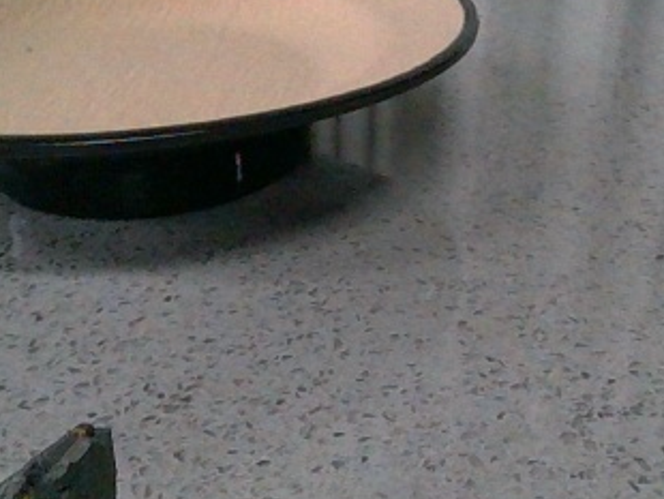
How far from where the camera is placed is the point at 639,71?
37.6cm

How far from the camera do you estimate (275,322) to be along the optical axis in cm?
21.2

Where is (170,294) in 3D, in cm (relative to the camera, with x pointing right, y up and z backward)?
(-4.2, -1.2, -22.4)

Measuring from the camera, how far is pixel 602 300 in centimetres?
21.7

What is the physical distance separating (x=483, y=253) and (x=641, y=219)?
0.055m

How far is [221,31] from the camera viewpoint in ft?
1.135

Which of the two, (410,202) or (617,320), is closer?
(617,320)

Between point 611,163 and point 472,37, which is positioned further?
point 611,163

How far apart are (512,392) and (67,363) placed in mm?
102

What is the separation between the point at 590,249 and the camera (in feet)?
0.789

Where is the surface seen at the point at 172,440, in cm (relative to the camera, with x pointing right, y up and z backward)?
(-3.3, -3.9, -17.6)

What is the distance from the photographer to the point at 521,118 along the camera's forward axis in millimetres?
328

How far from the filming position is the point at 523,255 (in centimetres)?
23.9

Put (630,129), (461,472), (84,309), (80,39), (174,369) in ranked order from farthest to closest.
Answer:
1. (80,39)
2. (630,129)
3. (84,309)
4. (174,369)
5. (461,472)

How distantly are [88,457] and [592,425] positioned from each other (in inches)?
4.65

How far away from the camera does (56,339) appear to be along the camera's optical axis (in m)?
0.208

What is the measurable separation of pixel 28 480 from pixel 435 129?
254 mm
